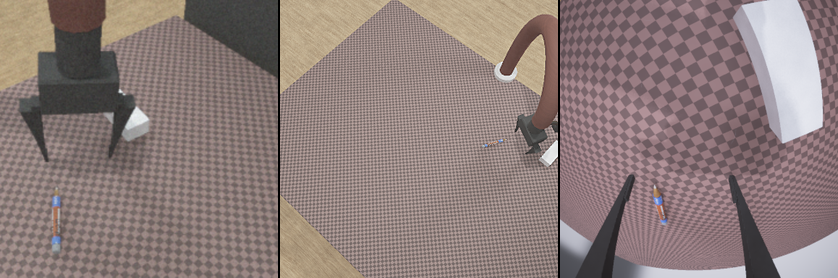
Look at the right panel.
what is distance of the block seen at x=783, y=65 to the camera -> 6.8 centimetres, roughly.
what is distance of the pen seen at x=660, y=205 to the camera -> 17.0 centimetres, roughly.
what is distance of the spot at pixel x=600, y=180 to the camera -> 17.0 centimetres, roughly.
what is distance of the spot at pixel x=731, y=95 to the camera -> 10.6 centimetres, roughly.
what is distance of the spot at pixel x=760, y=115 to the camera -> 11.3 centimetres, roughly.
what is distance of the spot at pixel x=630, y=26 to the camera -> 7.8 centimetres, roughly.
